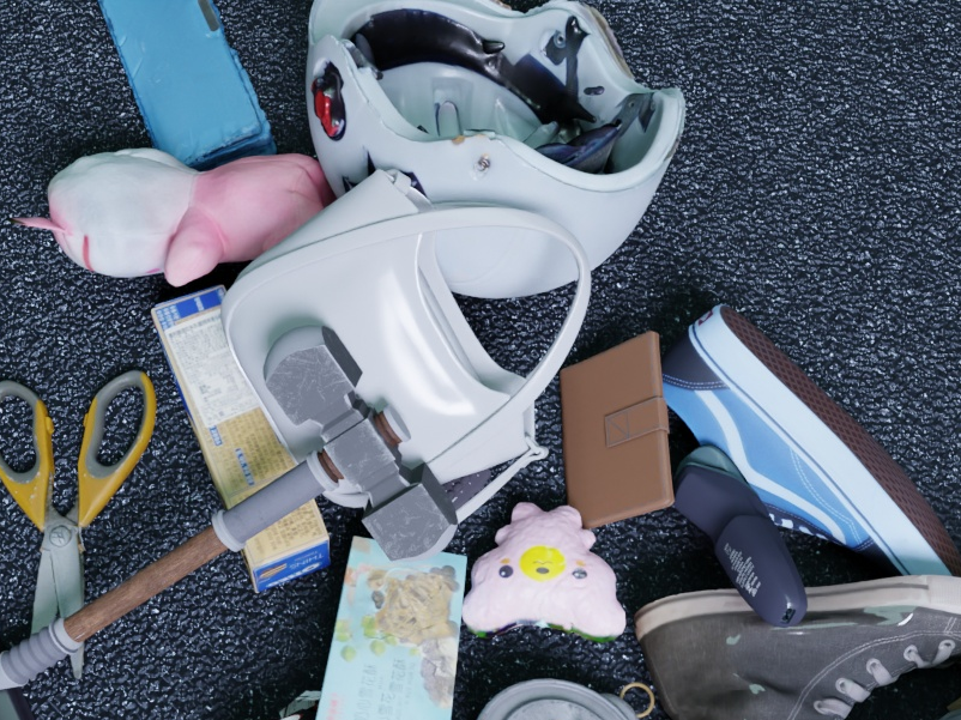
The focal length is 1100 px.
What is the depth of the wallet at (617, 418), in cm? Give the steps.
Opposite edges: (608, 349), (622, 520)
Actual size ≈ 11.4 cm
Size in the image = √((622 − 608)² + (520 − 349)²) = 172 px
Distance = focal length × actual size ÷ size in the image = 1100 × 11.4 ÷ 172 = 72.9 cm
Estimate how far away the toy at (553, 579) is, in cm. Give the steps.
Opposite edges: (462, 615), (626, 615)
Actual size ≈ 10.5 cm
Size in the image = 626 − 462 = 164 px
Distance = focal length × actual size ÷ size in the image = 1100 × 10.5 ÷ 164 = 70.4 cm
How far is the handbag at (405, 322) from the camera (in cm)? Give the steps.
Opposite edges: (235, 282), (550, 383)
Actual size ≈ 20.2 cm
Size in the image = √((550 − 235)² + (383 − 282)²) = 331 px
Distance = focal length × actual size ÷ size in the image = 1100 × 20.2 ÷ 331 = 67.1 cm
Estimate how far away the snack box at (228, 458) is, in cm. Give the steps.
Opposite edges: (187, 295), (298, 577)
Actual size ≈ 20.5 cm
Size in the image = √((298 − 187)² + (577 − 295)²) = 303 px
Distance = focal length × actual size ÷ size in the image = 1100 × 20.5 ÷ 303 = 74.4 cm
